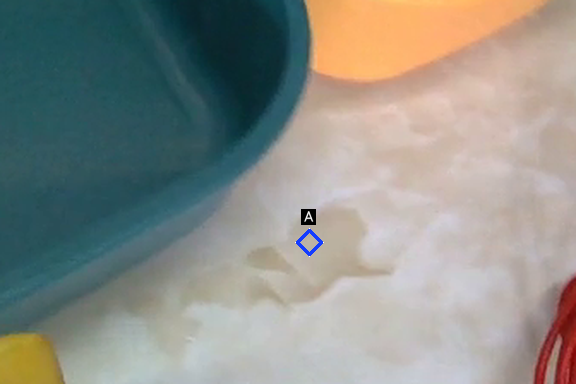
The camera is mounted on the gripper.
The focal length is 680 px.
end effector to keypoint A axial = 10.6 centimeters
